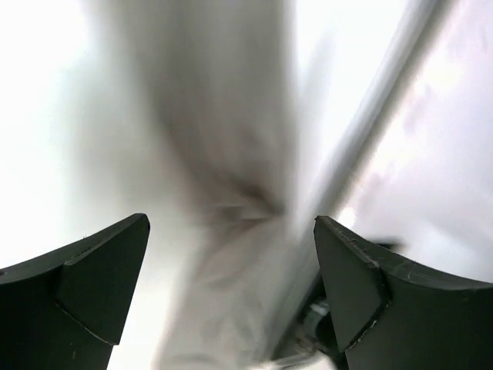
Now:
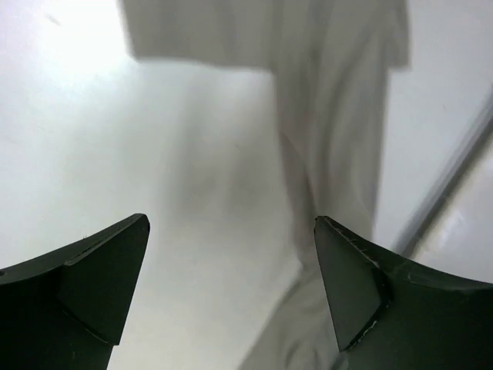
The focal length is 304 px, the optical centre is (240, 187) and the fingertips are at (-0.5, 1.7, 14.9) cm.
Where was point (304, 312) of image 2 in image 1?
[213, 286]
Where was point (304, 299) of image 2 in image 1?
[217, 271]
